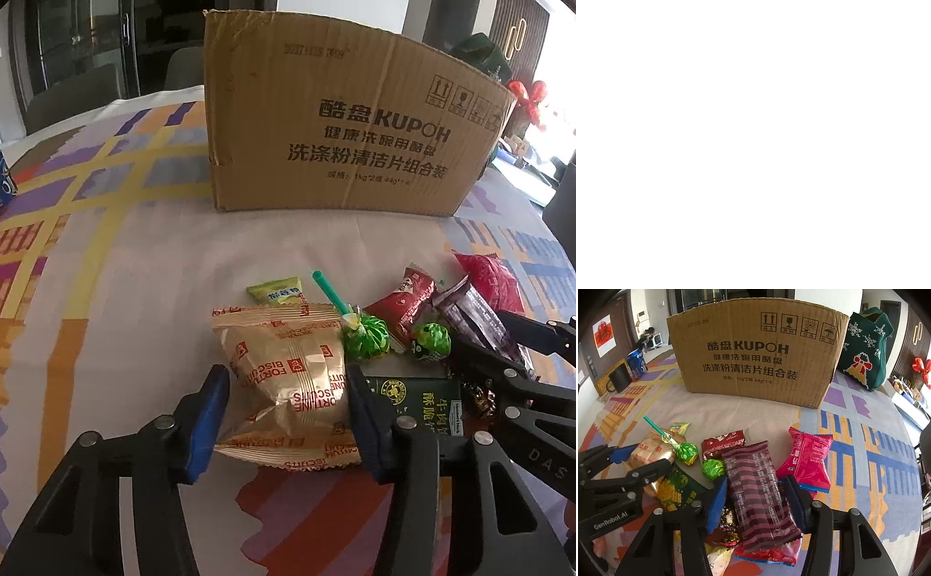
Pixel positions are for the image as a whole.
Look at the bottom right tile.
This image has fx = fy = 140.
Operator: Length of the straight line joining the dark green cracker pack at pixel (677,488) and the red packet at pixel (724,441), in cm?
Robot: 7.1
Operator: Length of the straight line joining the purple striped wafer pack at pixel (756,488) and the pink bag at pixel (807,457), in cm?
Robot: 5.4
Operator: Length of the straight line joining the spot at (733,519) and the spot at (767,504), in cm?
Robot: 3.1
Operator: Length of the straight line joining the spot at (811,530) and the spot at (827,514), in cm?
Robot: 1.3
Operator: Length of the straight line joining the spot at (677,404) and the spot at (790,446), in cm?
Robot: 19.9
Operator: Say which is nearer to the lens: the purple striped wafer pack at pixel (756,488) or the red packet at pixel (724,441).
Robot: purple striped wafer pack
